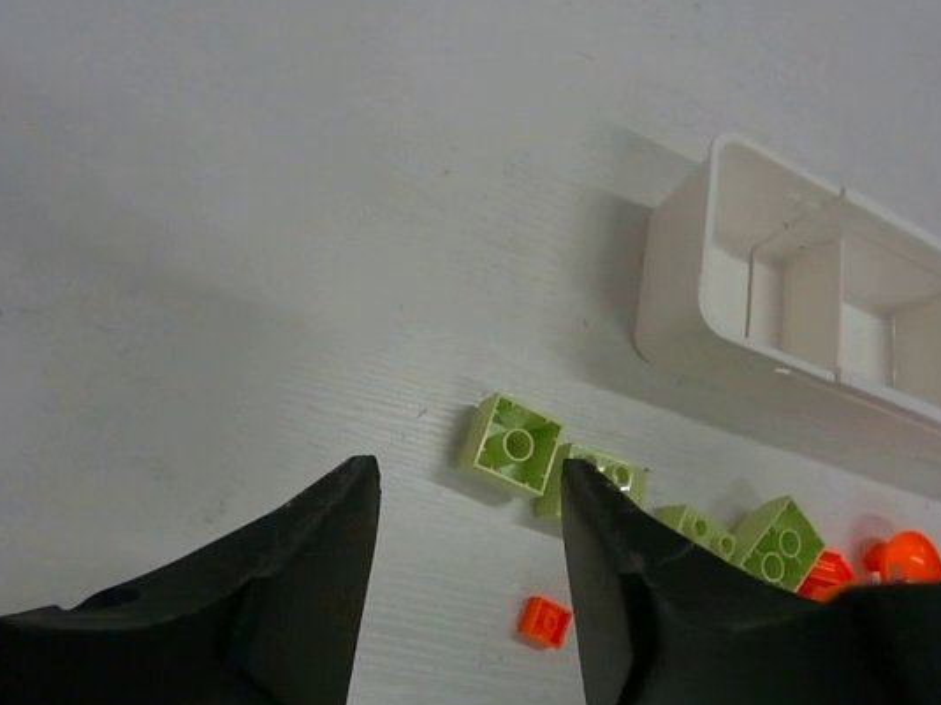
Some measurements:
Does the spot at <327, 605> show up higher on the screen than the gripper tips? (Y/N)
N

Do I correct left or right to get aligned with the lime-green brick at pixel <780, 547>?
right

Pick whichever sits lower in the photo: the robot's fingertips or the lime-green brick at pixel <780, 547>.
the lime-green brick at pixel <780, 547>

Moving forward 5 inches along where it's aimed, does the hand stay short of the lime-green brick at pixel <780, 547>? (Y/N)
N

